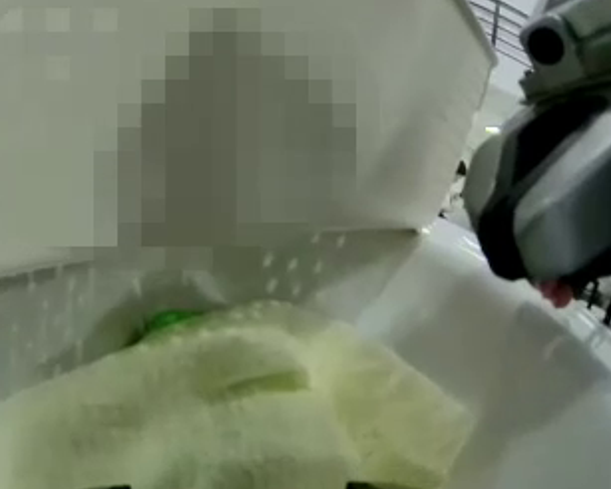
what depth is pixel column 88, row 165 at 6.5 cm
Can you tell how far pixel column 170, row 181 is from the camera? 8.7 cm
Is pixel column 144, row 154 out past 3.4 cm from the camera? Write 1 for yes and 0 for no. 1
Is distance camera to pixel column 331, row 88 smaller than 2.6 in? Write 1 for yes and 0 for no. 0
